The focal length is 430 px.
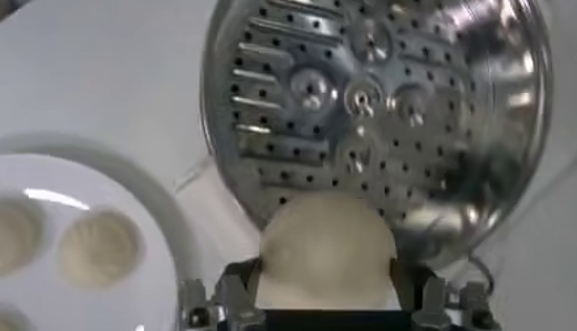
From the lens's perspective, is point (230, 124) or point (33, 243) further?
point (33, 243)

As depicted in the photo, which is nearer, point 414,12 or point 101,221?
point 414,12

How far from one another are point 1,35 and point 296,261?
0.435 metres

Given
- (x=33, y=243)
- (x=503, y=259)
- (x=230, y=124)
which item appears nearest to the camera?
(x=230, y=124)

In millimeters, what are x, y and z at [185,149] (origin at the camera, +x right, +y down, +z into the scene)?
(-122, -19, 513)

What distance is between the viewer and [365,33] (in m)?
0.388

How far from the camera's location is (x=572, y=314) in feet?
2.131

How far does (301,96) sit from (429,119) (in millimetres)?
125

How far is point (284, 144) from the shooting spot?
0.385 metres

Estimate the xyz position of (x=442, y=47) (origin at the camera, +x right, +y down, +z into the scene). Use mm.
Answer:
(147, -112, 400)

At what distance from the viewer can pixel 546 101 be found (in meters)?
0.354

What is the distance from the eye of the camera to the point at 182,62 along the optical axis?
19.85 inches

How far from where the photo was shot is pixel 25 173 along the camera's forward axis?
469 millimetres

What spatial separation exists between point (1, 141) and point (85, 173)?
0.097m

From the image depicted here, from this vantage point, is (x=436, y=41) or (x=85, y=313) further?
(x=85, y=313)

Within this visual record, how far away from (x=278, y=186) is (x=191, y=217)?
0.179 m

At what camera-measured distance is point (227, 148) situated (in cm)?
35.2

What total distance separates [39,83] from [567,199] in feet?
2.361

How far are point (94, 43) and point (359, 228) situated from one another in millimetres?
396

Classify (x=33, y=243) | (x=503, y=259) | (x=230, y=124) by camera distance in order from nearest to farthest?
1. (x=230, y=124)
2. (x=33, y=243)
3. (x=503, y=259)

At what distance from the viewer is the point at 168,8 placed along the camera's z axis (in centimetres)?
49.7

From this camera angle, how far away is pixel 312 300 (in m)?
0.226

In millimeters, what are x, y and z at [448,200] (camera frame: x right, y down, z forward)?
(147, 33, 389)
